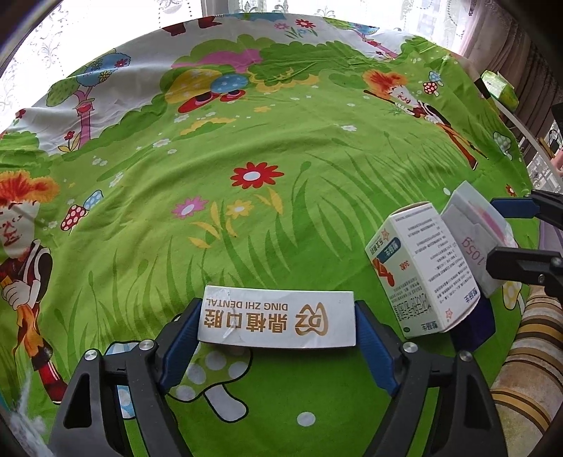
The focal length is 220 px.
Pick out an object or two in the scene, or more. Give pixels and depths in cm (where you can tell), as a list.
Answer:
- striped cushion (528,369)
- green pack (500,88)
- dark blue box (475,324)
- green cartoon cloth (246,218): 14.7 cm
- white medicine carton (420,278): 8.7 cm
- long white dental box (278,319): 10.0 cm

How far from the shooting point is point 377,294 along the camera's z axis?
0.402ft

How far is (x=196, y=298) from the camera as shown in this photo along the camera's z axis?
105mm

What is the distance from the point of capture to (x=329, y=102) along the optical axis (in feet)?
0.78

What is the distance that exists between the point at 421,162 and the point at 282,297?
201mm

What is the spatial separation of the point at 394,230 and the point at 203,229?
119 millimetres

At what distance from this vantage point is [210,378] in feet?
0.32

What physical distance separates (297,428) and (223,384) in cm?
4.7

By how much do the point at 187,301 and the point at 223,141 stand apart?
0.504 ft

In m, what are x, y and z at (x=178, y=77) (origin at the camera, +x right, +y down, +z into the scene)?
(-0.144, -0.239, 0.221)

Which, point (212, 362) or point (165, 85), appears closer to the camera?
point (212, 362)

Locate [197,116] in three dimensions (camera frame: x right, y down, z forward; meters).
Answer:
(-0.098, -0.156, 0.221)

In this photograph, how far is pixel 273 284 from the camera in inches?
4.93

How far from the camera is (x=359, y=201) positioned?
0.16 m

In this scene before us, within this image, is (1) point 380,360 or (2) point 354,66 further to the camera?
(2) point 354,66

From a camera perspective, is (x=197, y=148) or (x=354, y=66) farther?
(x=354, y=66)

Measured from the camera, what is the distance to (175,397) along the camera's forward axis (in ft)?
0.29

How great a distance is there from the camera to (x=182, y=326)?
8.4 centimetres
